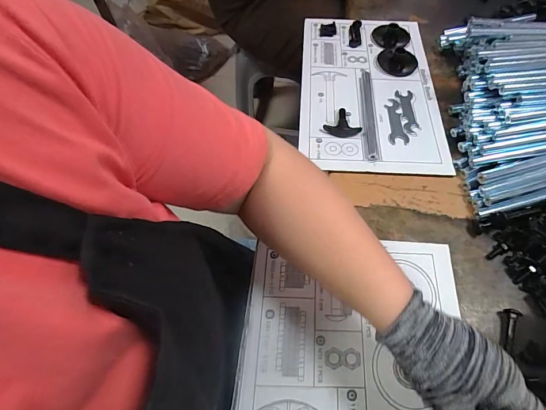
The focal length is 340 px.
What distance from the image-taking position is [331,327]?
1.165 ft

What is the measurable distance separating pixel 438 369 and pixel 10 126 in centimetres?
27.6

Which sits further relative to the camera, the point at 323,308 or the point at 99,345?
the point at 323,308

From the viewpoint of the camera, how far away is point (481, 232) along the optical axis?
1.346 feet

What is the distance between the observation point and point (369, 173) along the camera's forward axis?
46.1 cm

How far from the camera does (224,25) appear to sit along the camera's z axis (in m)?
0.914

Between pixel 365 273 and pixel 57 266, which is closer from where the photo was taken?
pixel 57 266

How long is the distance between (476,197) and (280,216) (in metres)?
0.299

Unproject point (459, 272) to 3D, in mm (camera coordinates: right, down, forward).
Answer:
(228, 81, 392)

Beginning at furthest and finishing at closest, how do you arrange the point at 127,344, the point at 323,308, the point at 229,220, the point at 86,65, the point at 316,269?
1. the point at 229,220
2. the point at 323,308
3. the point at 316,269
4. the point at 127,344
5. the point at 86,65

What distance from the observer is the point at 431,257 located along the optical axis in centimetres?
38.0

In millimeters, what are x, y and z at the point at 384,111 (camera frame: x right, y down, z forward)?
(181, -152, 518)

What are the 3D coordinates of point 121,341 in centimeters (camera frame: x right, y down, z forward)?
(-7.9, 7.2, 19.8)

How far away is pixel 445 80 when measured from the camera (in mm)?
556

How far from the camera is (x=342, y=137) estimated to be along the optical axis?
0.488 m

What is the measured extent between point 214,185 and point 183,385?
0.139 m

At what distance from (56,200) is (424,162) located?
1.438 ft

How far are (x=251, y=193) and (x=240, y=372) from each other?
7.11 inches

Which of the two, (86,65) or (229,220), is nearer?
(86,65)

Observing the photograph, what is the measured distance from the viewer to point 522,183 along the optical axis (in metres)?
0.409

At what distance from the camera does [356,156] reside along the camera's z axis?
0.476 metres

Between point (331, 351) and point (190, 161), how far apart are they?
23.6cm

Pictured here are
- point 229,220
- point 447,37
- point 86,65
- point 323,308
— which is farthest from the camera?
point 229,220
